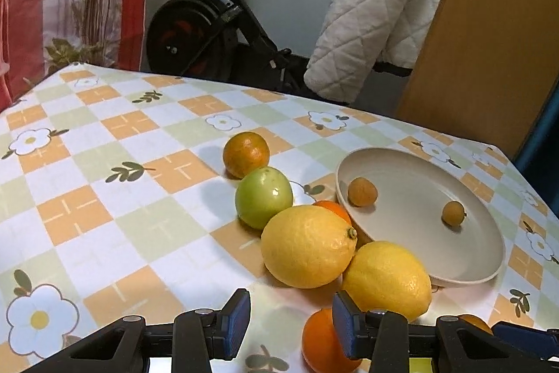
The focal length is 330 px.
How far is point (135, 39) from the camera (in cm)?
88.9
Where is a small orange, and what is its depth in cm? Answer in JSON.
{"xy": [322, 351], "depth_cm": 17.3}
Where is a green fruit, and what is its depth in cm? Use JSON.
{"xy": [264, 193], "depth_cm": 24.3}
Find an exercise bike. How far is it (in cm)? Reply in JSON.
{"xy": [191, 37], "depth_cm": 109.1}
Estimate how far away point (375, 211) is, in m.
0.319
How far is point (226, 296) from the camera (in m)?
0.215
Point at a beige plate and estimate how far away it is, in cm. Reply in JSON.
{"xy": [415, 189], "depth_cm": 36.3}
